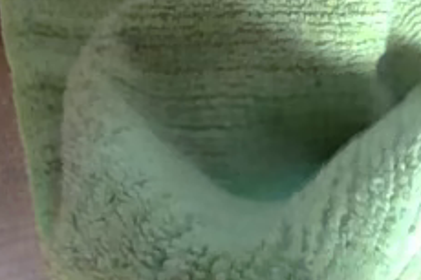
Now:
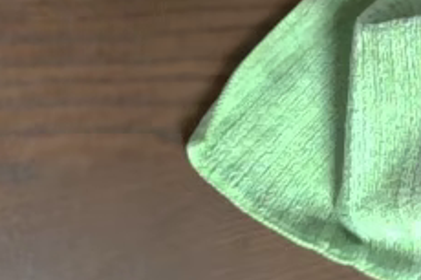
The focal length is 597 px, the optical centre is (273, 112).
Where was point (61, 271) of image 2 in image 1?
out of view
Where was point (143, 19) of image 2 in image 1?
out of view
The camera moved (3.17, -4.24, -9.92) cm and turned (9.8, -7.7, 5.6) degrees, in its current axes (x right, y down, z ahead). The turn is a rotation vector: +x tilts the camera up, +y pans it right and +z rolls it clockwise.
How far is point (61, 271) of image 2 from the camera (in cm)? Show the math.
In image 1: out of view, so can't triangulate
Depth ~ 28.6 cm
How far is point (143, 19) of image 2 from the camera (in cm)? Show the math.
In image 1: out of view, so can't triangulate
Depth ~ 32.2 cm
